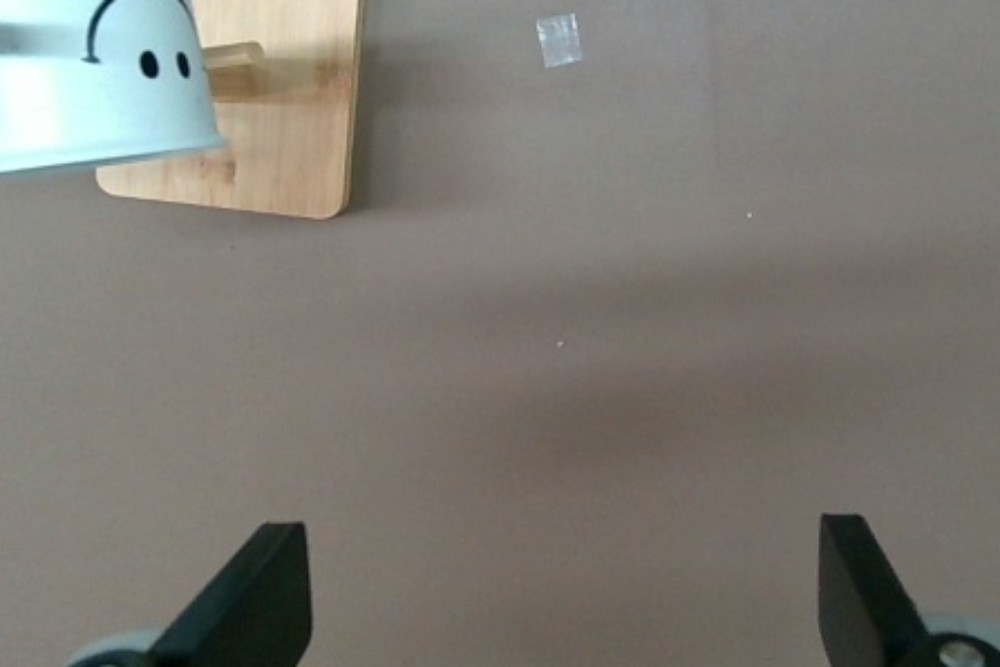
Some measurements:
Seen from the wrist camera, the cup near 61,34 is offset from the fingertips by 166 millimeters left.
The cup near 61,34 lies ahead of the gripper tips, along the gripper axis, by 114 millimeters.
